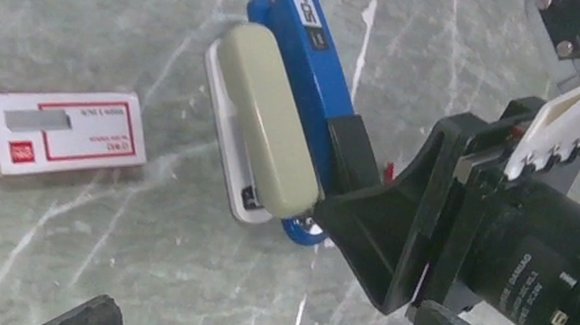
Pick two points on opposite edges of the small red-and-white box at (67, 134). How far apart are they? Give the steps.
True span ≈ 3.7 cm
Endpoints: (64, 93), (70, 170)
Apparent span = √((70 − 64)² + (170 − 93)²) = 77 px
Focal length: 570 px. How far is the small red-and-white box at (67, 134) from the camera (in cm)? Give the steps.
Distance from the camera = focal length × true span / apparent span = 570 × 3.7 / 77 = 27.4 cm
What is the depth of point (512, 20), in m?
0.487
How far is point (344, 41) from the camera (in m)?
0.383
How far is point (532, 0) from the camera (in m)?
0.202
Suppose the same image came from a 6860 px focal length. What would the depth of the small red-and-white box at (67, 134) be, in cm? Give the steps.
Distance from the camera = focal length × true span / apparent span = 6860 × 3.7 / 77 = 329.6 cm
